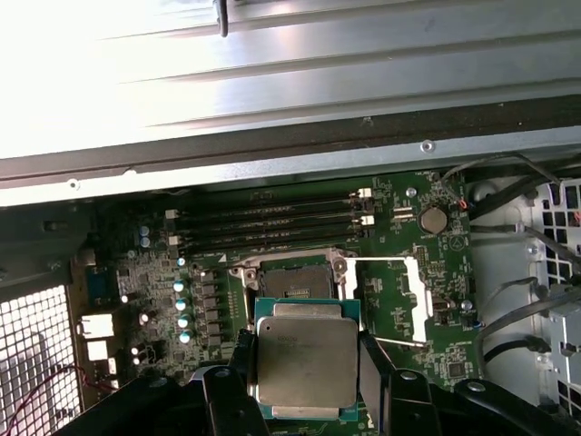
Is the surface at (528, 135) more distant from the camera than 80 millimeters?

Yes.

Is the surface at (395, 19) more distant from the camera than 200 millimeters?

Yes.

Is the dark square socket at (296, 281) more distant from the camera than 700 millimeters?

No.

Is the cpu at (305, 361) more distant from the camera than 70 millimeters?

Yes.

